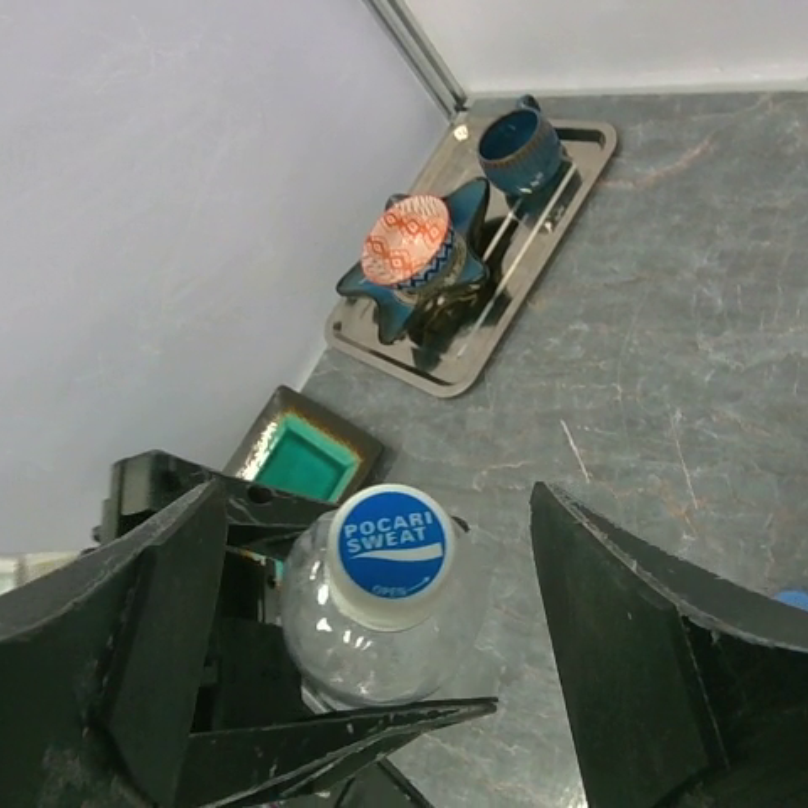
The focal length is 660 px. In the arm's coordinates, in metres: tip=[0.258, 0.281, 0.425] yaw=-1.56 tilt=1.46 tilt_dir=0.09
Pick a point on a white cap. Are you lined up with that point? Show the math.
White cap: at (393, 537)
Going straight down, the gripper lands at: (386, 501)
Error right in the image ≈ 0.000 m
Error up in the image ≈ -0.007 m
Image right, in the arm's axes = (cos(yaw), sin(yaw)) = (cos(-1.56), sin(-1.56)) = (0.011, -1.000)
Image up, in the arm's axes = (-sin(yaw), cos(yaw)) = (1.000, 0.011)
Move = error right × image right + error up × image up = 0.000 × (0.011, -1.000) + (-0.007) × (1.000, 0.011) = (-0.007, 0.000) m
Target = tip + move = (0.258, 0.281) + (-0.007, 0.000) = (0.251, 0.281) m
Distance to move = √((-0.007)² + 0.000²) = 0.007 m
Lined up (within 0.02 m)? 0.007 < 0.02, so yes
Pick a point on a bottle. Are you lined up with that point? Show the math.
Bottle: at (384, 581)
Going straight down, the gripper lands at: (386, 501)
Error right in the image ≈ -0.002 m
Error up in the image ≈ -0.017 m
Image right, in the arm's axes = (cos(yaw), sin(yaw)) = (cos(-1.56), sin(-1.56)) = (0.011, -1.000)
Image up, in the arm's axes = (-sin(yaw), cos(yaw)) = (1.000, 0.011)
Move = error right × image right + error up × image up = -0.002 × (0.011, -1.000) + (-0.017) × (1.000, 0.011) = (-0.017, 0.002) m
Target = tip + move = (0.258, 0.281) + (-0.017, 0.002) = (0.241, 0.283) m
Distance to move = √((-0.017)² + 0.002²) = 0.017 m
Lined up (within 0.02 m)? 0.017 < 0.02, so yes
